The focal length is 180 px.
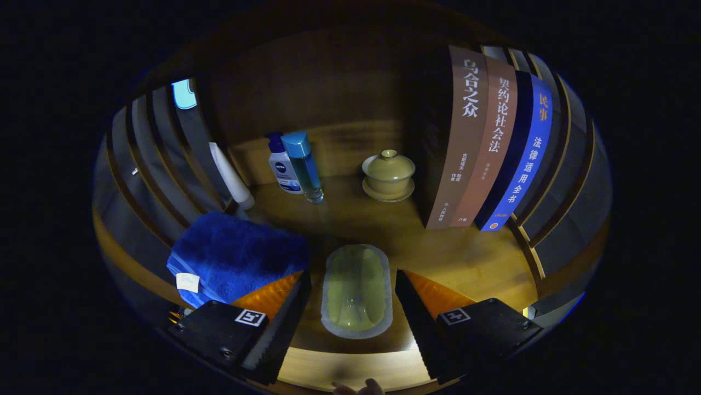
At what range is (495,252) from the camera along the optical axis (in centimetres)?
18.7

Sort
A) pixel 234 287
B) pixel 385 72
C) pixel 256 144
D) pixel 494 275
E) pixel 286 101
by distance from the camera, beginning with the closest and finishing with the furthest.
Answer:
pixel 234 287 < pixel 494 275 < pixel 385 72 < pixel 286 101 < pixel 256 144

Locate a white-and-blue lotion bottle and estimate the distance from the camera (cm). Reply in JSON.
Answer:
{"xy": [283, 167], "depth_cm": 27.5}

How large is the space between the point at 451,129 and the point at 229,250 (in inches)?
10.63

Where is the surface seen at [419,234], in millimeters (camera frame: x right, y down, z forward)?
(89, 47, 234)

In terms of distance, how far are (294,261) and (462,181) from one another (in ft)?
0.681

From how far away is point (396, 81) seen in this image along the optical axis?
209 millimetres

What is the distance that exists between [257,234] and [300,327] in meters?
0.135

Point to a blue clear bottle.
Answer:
[305,164]

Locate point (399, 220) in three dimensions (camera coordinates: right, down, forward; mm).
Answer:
(66, 26, 258)

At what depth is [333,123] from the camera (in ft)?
0.888

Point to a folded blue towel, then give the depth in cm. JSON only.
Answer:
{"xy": [235, 255], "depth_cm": 16.2}

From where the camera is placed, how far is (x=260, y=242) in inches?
6.97

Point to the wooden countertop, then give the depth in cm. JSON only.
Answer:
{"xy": [471, 263], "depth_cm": 18.5}

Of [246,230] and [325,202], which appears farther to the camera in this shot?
[325,202]

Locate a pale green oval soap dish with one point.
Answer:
[356,291]

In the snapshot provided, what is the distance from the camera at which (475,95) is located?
95mm

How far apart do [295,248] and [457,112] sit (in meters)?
0.221

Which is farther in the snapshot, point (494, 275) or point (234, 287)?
point (494, 275)

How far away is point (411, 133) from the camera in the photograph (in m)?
0.278

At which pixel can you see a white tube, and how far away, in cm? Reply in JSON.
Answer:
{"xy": [233, 178], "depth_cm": 26.1}

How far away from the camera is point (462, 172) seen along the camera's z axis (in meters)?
0.160

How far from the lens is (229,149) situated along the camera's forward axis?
295 mm
